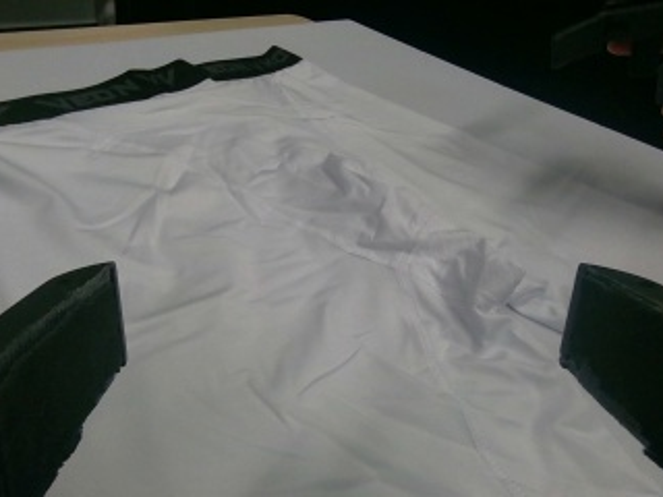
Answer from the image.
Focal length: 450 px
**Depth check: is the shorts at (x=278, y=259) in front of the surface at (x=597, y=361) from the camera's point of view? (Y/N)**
N.

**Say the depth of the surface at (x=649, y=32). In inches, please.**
13.1 in.

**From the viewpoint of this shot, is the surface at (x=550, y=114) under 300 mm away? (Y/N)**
N.

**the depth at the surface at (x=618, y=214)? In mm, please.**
372 mm.

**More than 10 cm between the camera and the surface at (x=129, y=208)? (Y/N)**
Y.

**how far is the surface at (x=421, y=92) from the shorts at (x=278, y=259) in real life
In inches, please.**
13.1 in.

